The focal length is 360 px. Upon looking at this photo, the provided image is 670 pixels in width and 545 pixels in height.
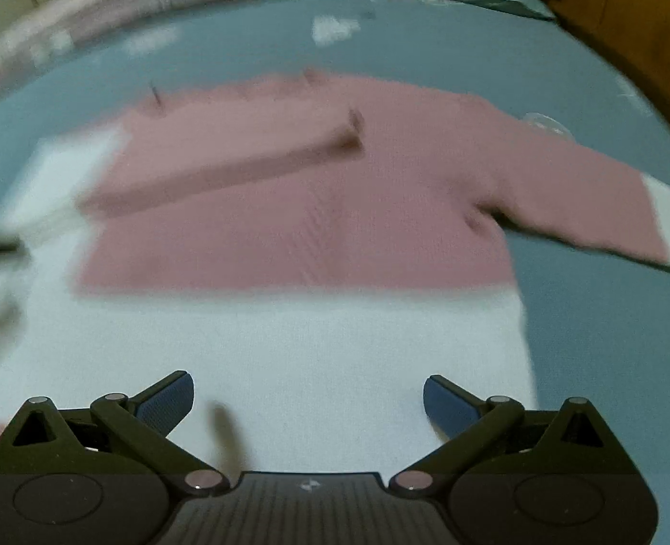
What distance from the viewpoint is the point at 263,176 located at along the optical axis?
0.24m

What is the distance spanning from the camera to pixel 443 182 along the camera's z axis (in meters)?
0.23

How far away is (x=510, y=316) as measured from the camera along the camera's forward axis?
0.548ft

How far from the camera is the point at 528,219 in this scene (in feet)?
0.68

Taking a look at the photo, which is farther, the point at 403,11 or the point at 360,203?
the point at 403,11

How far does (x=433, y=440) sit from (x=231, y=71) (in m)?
0.43

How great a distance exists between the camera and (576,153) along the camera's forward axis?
0.844 ft

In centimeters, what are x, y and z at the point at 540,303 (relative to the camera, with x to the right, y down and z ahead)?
(11.9, 1.6, 18.2)

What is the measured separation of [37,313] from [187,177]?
6.00 inches

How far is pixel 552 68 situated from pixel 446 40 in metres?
0.16

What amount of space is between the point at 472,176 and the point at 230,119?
0.700 ft

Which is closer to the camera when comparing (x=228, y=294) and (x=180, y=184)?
(x=228, y=294)

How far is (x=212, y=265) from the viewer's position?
20.0 cm

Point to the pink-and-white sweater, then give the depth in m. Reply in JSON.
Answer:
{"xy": [322, 232], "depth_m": 0.209}

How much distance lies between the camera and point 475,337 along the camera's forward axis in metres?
0.16

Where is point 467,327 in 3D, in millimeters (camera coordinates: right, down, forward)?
(66, 27, 168)

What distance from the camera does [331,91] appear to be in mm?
313

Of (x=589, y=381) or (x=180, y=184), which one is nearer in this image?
(x=589, y=381)
